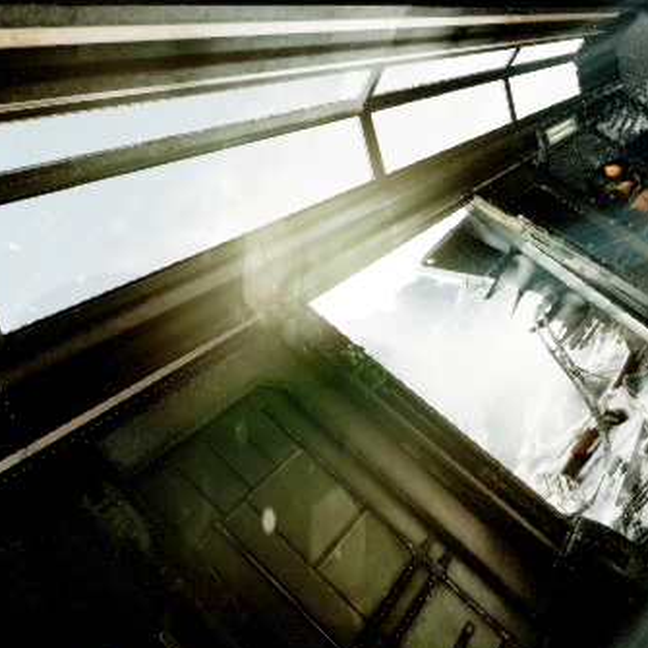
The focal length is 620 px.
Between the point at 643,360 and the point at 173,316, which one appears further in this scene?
the point at 643,360

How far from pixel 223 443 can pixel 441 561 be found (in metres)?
1.39

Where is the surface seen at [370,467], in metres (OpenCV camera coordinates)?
(0.29, 0.86, 3.82)

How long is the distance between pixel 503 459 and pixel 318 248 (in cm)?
1631

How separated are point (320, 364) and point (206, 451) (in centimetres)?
95

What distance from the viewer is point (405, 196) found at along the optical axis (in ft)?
19.0

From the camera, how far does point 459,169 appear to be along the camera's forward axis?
6721 mm

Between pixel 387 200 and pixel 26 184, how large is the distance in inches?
129

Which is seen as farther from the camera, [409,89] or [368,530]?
[409,89]

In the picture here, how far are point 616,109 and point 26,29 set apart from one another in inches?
513

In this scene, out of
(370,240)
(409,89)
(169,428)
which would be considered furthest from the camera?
(409,89)

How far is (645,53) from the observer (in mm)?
12726

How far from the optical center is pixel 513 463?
1911 centimetres

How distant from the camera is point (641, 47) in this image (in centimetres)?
1273

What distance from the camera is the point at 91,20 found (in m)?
2.68

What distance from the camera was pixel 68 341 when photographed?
10.6 feet

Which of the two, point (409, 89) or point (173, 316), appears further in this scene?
point (409, 89)

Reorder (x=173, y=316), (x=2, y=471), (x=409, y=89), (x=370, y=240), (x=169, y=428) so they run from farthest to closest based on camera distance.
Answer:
(x=409, y=89) → (x=370, y=240) → (x=173, y=316) → (x=169, y=428) → (x=2, y=471)

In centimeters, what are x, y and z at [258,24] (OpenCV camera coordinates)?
(-38, -177, 353)

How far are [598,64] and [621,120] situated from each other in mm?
1266

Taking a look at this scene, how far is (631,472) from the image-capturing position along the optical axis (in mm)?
4956

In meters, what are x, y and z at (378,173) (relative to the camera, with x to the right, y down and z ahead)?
(0.49, -1.36, 5.45)

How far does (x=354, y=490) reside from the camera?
367cm
